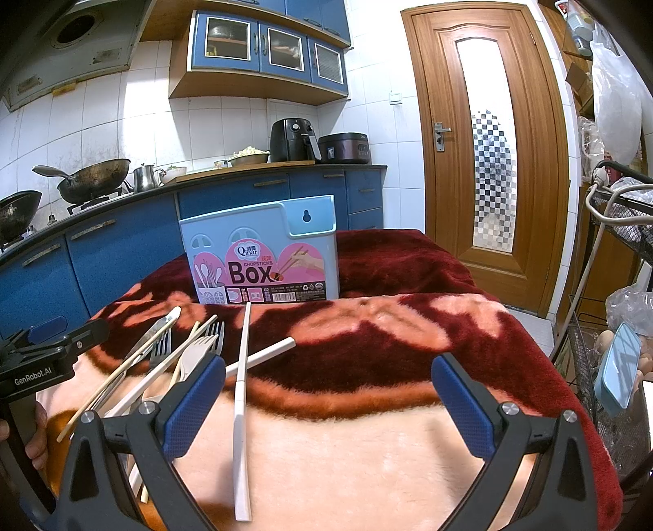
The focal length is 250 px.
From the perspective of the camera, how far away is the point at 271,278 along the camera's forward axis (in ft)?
0.891

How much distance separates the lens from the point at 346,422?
5.10 inches

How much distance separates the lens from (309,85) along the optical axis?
1118 millimetres

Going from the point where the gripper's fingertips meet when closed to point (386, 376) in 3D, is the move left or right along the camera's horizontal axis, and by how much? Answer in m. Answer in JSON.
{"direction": "right", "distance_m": 0.040}

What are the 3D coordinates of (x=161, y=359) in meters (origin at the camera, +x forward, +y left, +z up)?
(0.189, 0.155, -0.071)

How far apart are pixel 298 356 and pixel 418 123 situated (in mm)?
1516

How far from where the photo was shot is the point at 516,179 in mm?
961

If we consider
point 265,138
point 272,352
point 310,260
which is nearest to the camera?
point 272,352

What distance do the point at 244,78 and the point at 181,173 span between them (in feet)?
1.950

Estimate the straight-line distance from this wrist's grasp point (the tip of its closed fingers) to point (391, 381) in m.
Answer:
0.058

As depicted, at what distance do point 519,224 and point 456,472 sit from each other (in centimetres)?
141.9

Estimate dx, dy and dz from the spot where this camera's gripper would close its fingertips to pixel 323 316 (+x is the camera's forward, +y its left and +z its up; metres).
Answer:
(0.114, 0.005, 0.004)

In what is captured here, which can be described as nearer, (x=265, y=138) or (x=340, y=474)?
(x=340, y=474)

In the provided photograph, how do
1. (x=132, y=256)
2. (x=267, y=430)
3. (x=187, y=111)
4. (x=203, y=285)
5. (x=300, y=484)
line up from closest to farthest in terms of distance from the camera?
(x=300, y=484) < (x=267, y=430) < (x=203, y=285) < (x=132, y=256) < (x=187, y=111)

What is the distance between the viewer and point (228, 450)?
0.112 metres

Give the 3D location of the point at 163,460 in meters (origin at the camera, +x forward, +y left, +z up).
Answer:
(0.042, 0.043, -0.046)

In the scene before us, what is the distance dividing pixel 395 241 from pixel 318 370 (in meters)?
0.337

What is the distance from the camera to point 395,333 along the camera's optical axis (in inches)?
8.10

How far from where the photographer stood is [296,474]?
0.099 metres

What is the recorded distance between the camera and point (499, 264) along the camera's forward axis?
1192mm

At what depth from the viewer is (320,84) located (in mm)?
1150

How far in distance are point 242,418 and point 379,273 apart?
0.255m

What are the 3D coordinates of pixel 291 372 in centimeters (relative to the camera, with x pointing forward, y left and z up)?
(17.4, 2.6, -6.5)

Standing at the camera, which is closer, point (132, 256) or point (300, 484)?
point (300, 484)

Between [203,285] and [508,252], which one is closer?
[203,285]

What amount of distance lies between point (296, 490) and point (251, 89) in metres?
1.562

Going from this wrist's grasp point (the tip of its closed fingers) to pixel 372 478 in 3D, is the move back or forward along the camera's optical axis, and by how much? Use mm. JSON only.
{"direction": "back", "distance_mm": 35}
